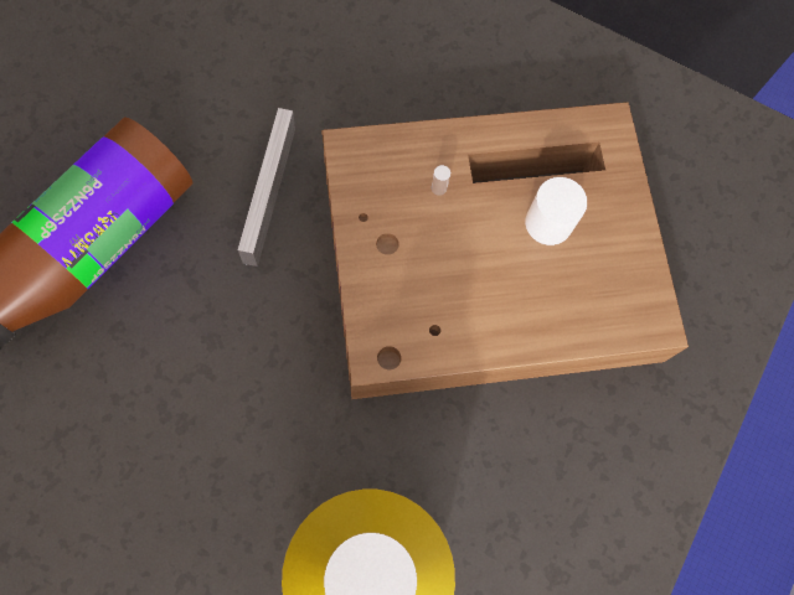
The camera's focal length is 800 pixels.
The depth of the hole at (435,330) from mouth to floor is 0.9 centimeters.
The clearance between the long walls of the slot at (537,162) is 1.7 centimeters.
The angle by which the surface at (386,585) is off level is 0°.
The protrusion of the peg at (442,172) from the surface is 1.7 centimeters.
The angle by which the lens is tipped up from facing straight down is 18°.
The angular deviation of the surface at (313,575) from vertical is 36°.
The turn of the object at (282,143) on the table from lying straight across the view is 78°.
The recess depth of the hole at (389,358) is 0.9 centimeters.
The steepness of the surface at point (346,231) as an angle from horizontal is 0°.
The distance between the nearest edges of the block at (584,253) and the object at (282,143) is 2.0 centimeters.
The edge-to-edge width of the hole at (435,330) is 0.6 centimeters.
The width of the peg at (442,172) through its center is 0.8 centimeters.
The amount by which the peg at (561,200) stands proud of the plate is 2.7 centimeters.
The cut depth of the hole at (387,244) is 0.5 centimeters.
